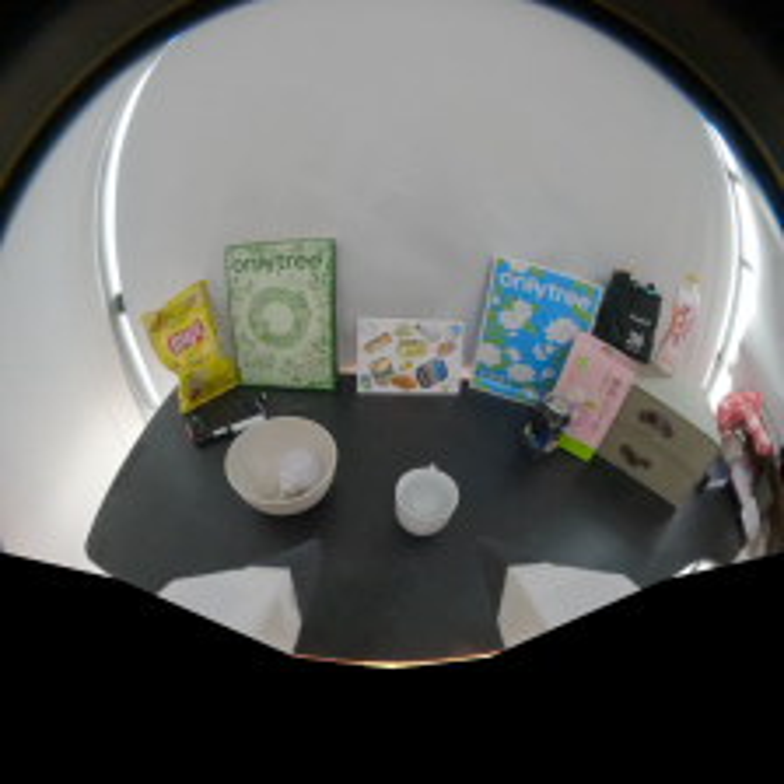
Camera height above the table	36.2 cm
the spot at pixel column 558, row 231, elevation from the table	35.6 cm
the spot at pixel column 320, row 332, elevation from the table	12.5 cm
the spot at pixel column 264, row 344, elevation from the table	9.8 cm
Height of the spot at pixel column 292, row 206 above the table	35.2 cm
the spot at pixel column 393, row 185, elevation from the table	38.8 cm
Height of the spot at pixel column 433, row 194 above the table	37.7 cm
